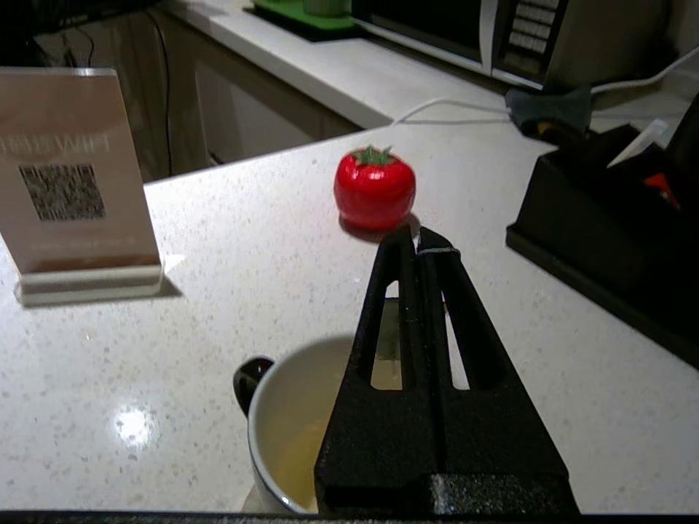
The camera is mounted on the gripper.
- point <300, 96> camera distance: 89.6 cm
- point <14, 433> camera distance: 27.8 cm
- point <550, 346> camera distance: 35.4 cm
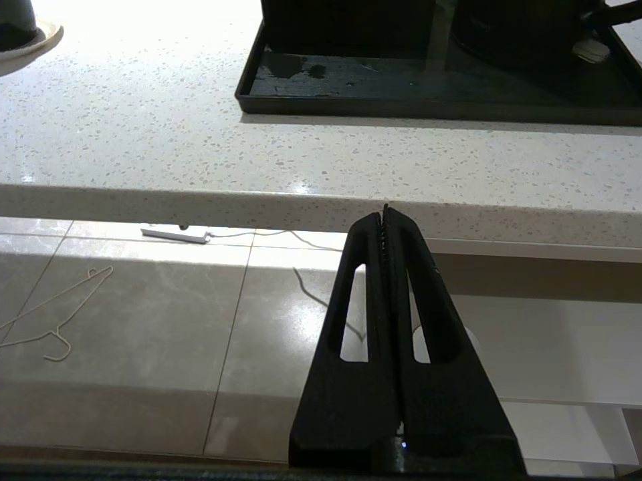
- the counter seen at <186, 153> camera distance: 30.4 cm
- point <140, 80> camera distance: 36.0 cm
- point <610, 298> camera distance: 68.7 cm
